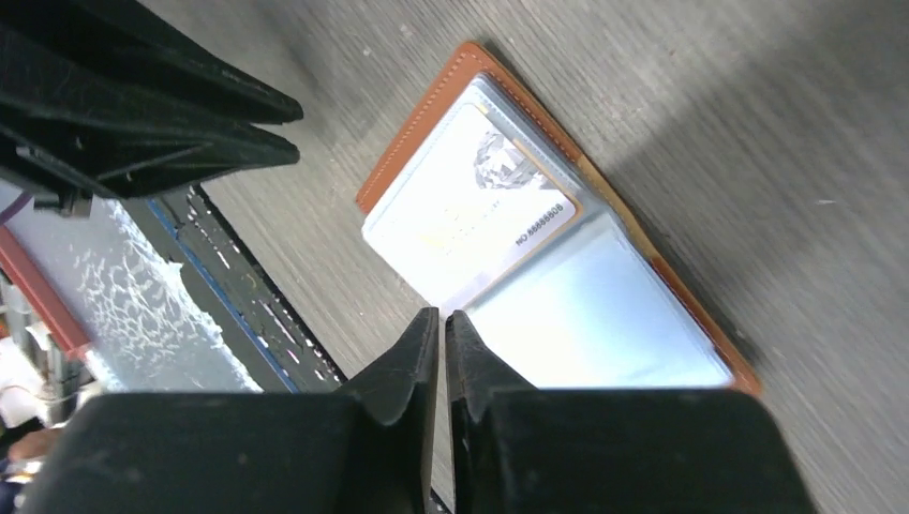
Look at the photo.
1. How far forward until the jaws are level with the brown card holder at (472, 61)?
7.8 cm
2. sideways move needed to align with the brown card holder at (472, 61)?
Right 1.2 cm
